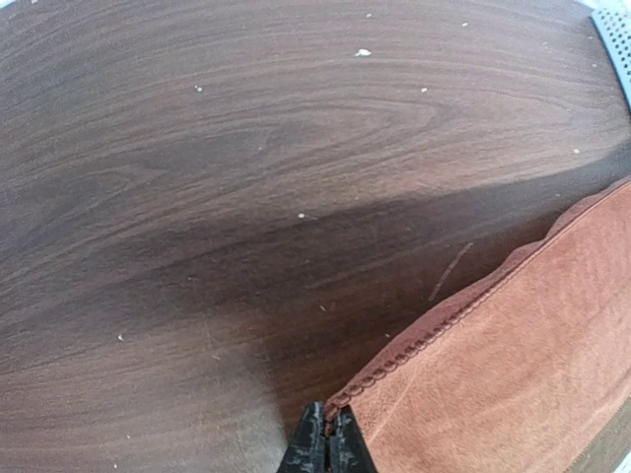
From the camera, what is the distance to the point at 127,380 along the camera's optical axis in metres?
0.160

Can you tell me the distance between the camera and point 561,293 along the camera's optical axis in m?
0.229

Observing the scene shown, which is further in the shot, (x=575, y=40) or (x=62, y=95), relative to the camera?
(x=575, y=40)

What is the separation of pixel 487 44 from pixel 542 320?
0.880 ft

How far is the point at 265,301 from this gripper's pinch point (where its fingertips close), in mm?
101

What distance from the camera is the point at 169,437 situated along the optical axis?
0.525ft

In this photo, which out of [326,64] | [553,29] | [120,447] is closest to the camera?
[120,447]

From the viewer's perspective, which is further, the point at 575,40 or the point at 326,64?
the point at 575,40

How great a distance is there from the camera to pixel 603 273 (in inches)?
10.00

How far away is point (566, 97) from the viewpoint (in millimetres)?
291

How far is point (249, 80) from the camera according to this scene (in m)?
0.202

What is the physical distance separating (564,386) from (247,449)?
26.8 centimetres

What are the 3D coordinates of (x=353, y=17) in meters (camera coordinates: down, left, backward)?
(-0.191, -0.025, -0.231)

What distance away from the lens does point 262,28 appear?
0.210 m

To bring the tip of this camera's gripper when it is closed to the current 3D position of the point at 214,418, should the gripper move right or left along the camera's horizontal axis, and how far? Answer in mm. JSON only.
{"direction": "left", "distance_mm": 65}

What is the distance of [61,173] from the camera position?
16.5cm

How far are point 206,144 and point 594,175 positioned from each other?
38.7 cm

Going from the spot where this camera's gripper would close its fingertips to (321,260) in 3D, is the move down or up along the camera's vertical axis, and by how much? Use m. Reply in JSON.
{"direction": "up", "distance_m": 0.045}

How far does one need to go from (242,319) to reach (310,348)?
43 mm

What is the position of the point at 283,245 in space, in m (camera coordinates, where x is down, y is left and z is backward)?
(0.000, 0.023, -0.193)

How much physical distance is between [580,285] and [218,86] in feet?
1.104

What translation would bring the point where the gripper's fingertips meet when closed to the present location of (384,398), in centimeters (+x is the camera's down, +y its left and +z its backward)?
(3.7, -3.5, -8.8)

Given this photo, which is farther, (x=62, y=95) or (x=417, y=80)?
(x=417, y=80)

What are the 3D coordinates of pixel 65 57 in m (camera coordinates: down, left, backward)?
(-0.144, 0.197, -0.172)

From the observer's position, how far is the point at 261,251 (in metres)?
0.189

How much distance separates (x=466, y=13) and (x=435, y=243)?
26.2 cm

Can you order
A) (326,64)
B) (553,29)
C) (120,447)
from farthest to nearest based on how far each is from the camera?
(553,29), (326,64), (120,447)
